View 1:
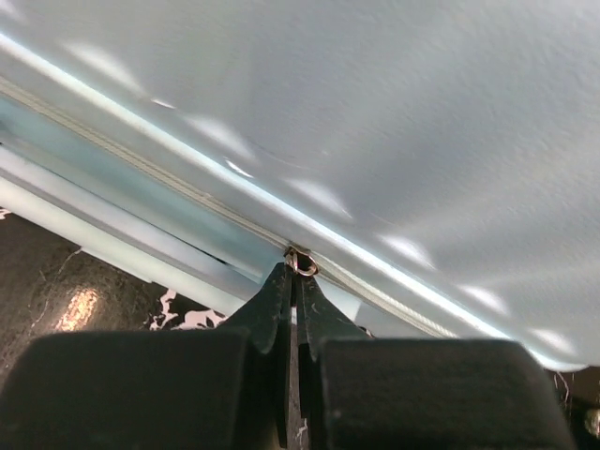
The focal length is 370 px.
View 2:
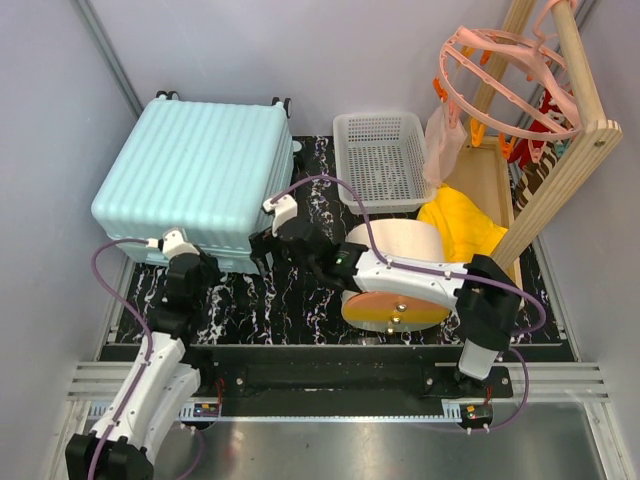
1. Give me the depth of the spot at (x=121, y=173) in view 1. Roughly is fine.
6 inches
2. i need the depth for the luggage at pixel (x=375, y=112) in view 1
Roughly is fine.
4 inches
